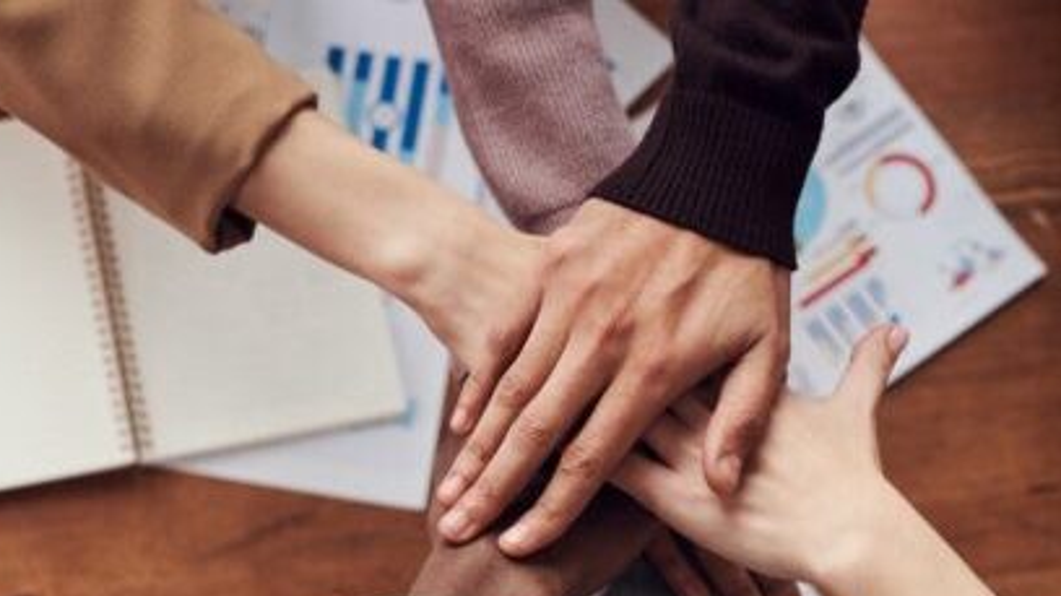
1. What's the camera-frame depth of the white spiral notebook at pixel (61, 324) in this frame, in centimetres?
157.2
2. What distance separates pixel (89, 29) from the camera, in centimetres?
140.6
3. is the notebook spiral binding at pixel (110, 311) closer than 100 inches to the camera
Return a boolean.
true
